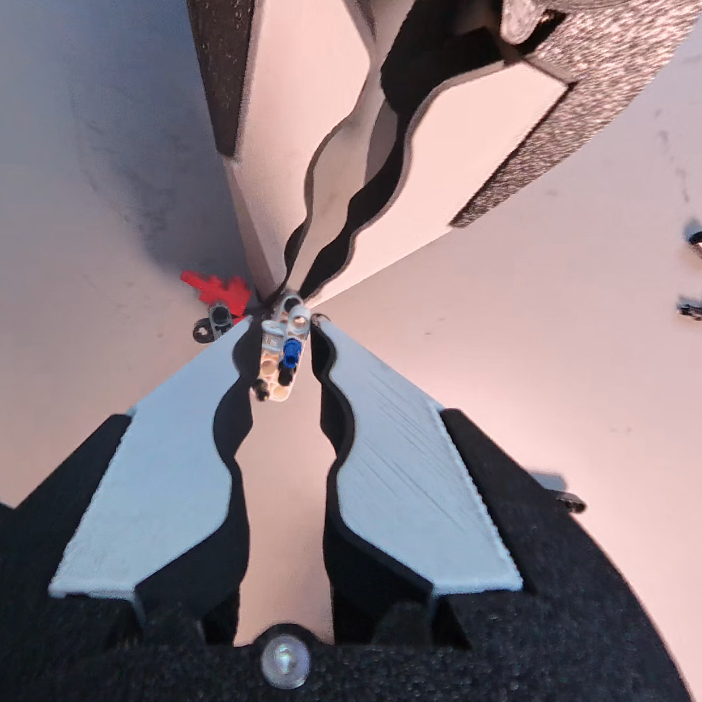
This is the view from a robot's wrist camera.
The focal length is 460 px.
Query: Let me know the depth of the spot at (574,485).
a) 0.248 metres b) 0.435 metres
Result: a
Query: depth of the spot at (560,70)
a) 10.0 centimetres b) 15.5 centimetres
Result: a
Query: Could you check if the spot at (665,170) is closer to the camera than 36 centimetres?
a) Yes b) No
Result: a
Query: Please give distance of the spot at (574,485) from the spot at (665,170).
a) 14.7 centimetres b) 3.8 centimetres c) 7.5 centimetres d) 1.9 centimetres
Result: a
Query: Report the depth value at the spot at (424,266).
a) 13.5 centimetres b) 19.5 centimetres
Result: b
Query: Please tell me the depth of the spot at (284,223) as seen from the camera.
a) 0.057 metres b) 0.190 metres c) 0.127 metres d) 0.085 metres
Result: c
